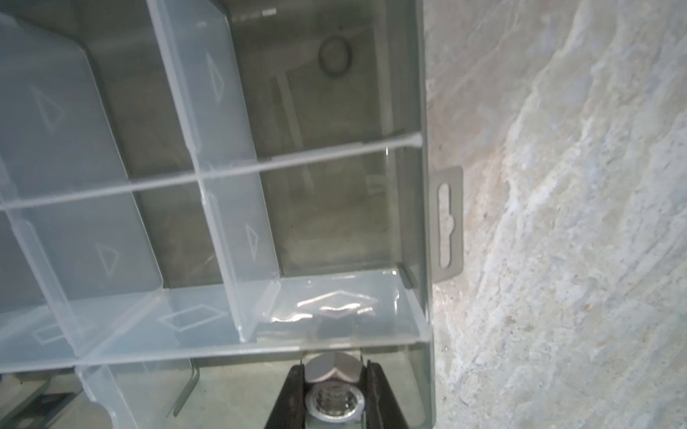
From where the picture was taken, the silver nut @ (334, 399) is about 8.2 centimeters away.
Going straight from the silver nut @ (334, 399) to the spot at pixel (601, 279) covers 16.7 centimeters.
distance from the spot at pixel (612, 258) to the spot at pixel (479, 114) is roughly 10.8 centimeters
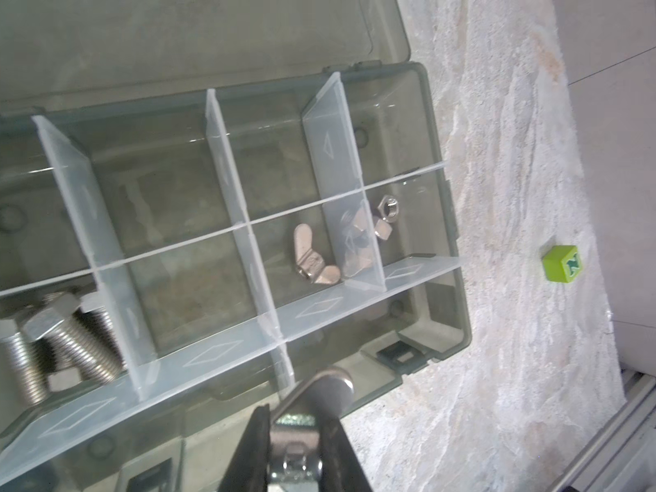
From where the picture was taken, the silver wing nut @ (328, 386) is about 9.2 centimeters away.
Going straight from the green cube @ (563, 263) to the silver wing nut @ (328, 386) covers 36.6 centimeters.
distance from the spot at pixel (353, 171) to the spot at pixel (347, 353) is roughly 14.2 centimeters
